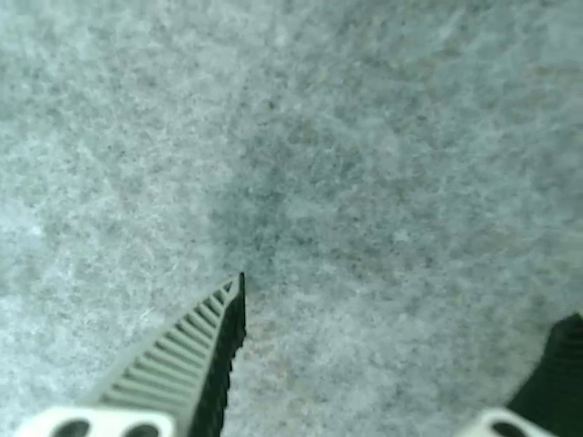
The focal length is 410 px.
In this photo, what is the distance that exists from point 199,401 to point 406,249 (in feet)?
0.24

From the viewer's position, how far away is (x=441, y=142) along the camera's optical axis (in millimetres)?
114

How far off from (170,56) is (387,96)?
5.8 cm

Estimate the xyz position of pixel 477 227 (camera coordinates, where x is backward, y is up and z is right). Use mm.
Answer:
(-121, -3, 57)

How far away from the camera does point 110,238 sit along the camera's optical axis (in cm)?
12.5

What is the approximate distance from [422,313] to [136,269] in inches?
3.56

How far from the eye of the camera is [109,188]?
0.12m

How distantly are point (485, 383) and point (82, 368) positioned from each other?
13.7 cm

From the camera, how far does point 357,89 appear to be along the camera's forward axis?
0.361ft

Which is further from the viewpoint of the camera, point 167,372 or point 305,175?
point 305,175

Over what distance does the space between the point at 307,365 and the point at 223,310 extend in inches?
2.01

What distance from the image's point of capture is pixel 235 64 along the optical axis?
10.8 centimetres

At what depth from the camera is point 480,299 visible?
0.13 m

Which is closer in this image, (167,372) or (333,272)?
(167,372)

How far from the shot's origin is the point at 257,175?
11.8cm

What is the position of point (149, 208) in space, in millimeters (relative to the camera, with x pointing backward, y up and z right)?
(-122, 2, -39)

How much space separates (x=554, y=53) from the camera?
0.10 m

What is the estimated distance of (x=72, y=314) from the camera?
0.439 feet

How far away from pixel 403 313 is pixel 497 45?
8.0 centimetres

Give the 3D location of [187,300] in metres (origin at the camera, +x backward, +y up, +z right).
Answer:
(-0.130, -0.027, -0.030)
